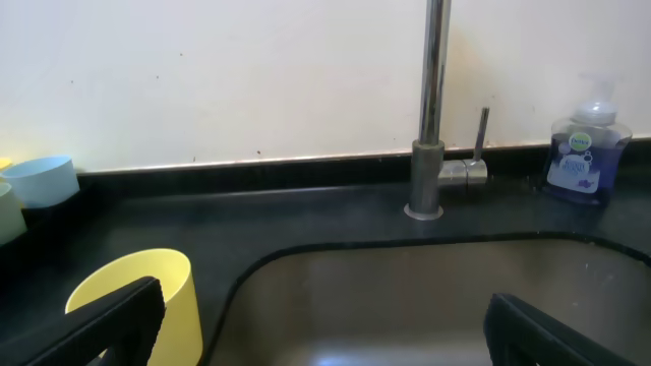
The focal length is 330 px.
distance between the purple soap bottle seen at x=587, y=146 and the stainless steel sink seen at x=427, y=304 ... 28.2 cm
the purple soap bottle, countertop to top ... 12.1 cm
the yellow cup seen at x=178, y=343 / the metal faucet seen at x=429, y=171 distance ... 30.5 cm
